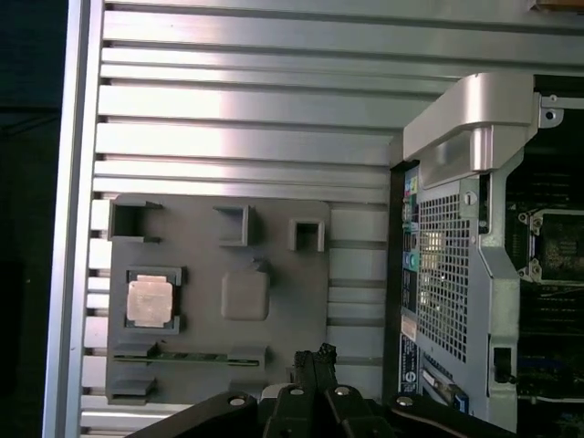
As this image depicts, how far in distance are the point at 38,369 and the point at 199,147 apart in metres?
1.23

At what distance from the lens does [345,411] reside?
0.10 meters

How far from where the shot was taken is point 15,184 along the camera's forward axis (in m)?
1.20

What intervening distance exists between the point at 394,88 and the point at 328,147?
0.311ft

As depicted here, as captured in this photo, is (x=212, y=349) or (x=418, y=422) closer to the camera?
(x=418, y=422)

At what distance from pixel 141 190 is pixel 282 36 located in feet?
0.71

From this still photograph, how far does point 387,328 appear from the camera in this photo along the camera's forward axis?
35.4cm

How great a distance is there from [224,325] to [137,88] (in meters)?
0.26

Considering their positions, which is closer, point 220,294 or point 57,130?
point 220,294

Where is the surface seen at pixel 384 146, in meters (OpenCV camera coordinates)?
(0.098, -0.081, 0.376)

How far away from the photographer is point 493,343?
202 millimetres

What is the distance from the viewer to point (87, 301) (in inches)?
14.52

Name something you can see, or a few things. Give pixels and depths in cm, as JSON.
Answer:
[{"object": "cpu", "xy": [151, 299], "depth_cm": 34.6}]

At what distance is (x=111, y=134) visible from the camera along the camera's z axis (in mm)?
372

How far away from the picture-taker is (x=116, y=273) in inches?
14.22

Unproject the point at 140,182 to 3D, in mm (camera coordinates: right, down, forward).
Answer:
(-155, -42, 372)

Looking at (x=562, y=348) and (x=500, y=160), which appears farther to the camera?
(x=562, y=348)

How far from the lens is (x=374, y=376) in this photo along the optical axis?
14.52 inches
